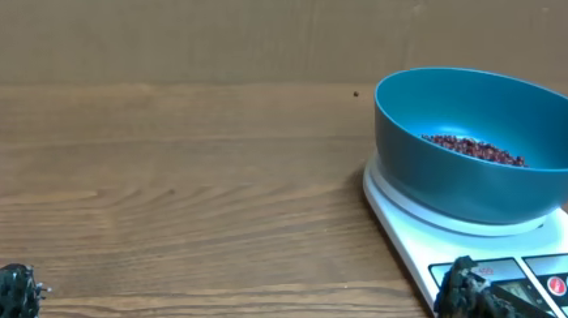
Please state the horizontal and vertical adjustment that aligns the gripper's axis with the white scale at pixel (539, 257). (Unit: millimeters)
right by 214, then down by 138
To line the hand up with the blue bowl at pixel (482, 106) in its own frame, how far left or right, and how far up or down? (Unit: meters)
right by 0.223, then down by 0.074
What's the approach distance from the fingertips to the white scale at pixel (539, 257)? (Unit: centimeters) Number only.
16.5
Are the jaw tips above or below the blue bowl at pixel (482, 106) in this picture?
below
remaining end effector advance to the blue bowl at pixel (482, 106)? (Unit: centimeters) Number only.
29.9
